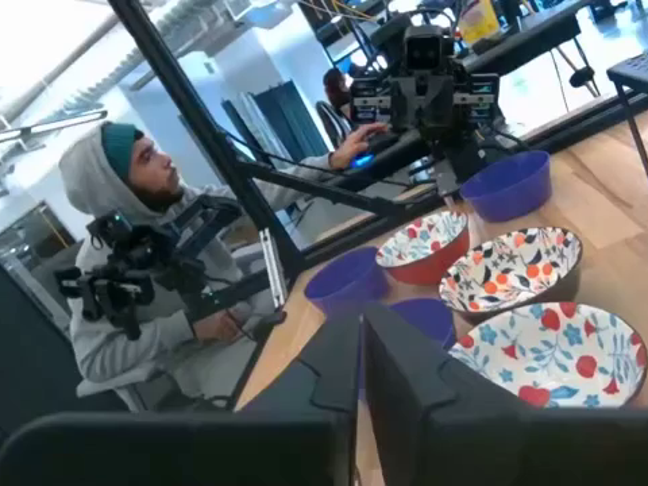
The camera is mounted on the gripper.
Q: In this image, is the spot at 50,31 over 4700 mm away from the camera? Reply YES or NO.
A: NO
Q: Please report the distance between the lens and the spot at 353,267.
A: ~644 mm
Q: At what distance from the camera does the spot at 392,100 appear?
A: ~548 mm
Q: Check which of the spot at 644,251 and the spot at 207,385 is farther from the camera.
A: The spot at 207,385
